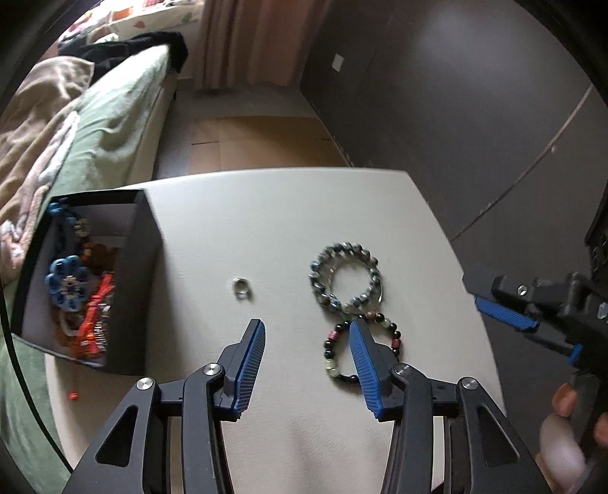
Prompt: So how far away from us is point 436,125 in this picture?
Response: 0.521 metres

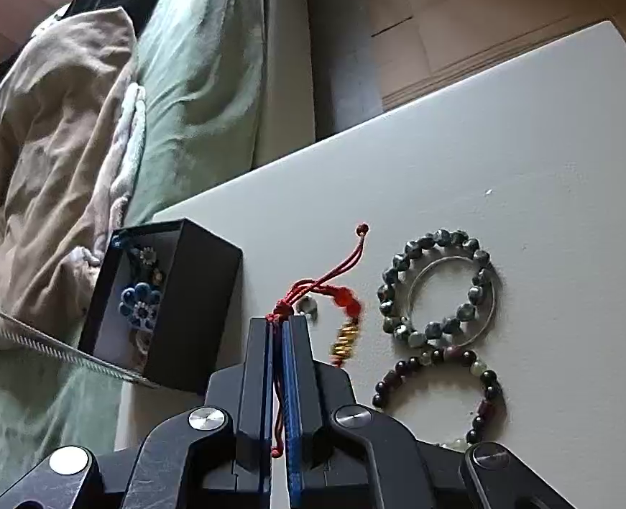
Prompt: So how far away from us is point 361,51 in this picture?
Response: 1.023 metres

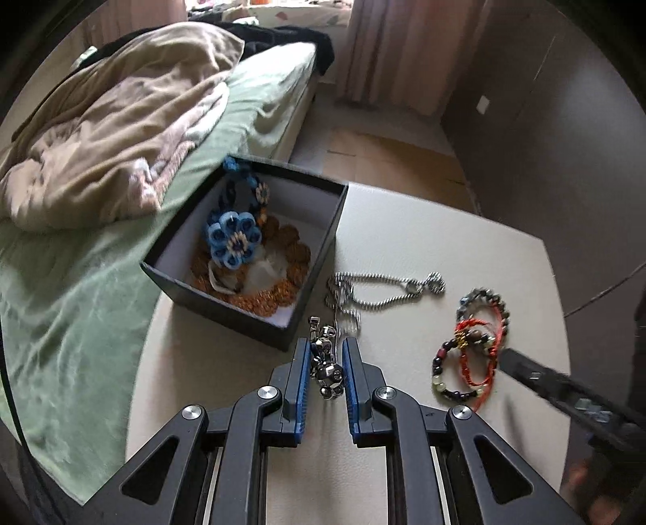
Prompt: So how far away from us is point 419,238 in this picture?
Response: 0.228 metres

